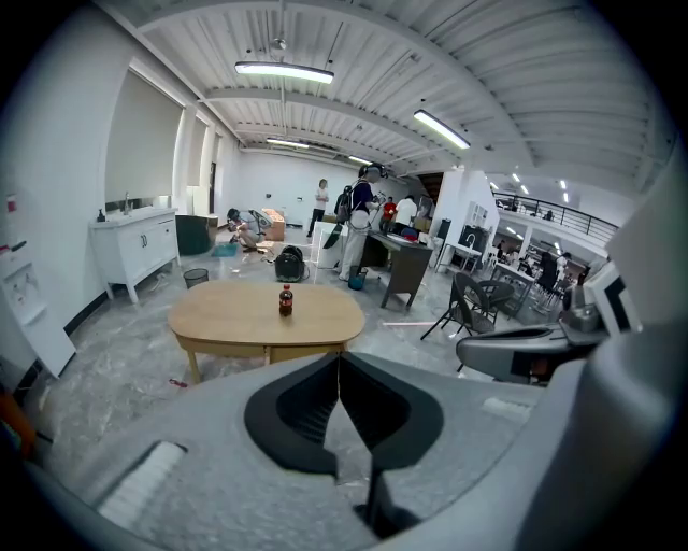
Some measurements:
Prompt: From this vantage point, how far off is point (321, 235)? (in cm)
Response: 253.5 cm.

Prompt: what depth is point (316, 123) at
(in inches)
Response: 120.2 in.

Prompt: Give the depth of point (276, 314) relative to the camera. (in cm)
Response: 74.3 cm.

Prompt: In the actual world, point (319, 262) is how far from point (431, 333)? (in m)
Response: 1.887 m.

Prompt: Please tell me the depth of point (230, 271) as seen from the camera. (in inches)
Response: 76.7 in.

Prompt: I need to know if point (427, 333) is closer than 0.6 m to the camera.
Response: No.

